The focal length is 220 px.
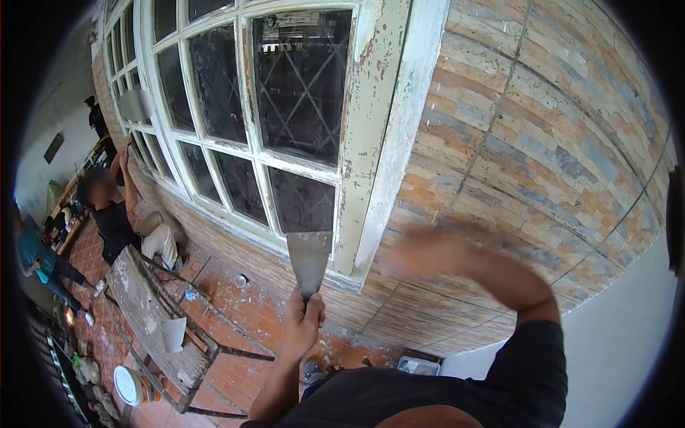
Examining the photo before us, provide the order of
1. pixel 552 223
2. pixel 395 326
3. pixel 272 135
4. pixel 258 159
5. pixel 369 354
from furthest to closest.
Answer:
pixel 369 354, pixel 395 326, pixel 258 159, pixel 272 135, pixel 552 223

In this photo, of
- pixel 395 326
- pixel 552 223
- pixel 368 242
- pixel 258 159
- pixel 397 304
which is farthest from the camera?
pixel 395 326

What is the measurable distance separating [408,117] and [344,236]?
38.7cm

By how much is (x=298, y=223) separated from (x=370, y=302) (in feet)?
1.422

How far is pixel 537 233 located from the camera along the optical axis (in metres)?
0.325

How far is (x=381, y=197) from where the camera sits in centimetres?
46.3

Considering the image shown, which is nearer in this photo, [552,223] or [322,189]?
[552,223]

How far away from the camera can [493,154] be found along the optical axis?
27.5cm

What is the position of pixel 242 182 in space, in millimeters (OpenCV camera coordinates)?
(-348, -128, 648)

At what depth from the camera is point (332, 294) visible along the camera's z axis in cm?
93.3

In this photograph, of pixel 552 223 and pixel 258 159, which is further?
pixel 258 159

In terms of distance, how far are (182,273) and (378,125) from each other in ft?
6.234

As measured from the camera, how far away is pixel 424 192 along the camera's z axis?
389 millimetres

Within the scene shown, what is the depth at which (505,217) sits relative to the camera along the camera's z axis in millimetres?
339

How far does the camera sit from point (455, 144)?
29.8cm

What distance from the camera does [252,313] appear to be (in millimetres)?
1339

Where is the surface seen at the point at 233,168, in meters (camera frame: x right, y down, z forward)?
(-0.372, -0.170, 0.617)

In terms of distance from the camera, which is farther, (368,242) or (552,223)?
(368,242)

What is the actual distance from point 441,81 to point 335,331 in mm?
1443

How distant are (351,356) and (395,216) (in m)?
1.161

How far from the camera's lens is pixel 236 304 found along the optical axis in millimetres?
1377

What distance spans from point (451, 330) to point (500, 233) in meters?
0.632

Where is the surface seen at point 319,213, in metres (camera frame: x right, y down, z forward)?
(-0.083, -0.020, 0.606)
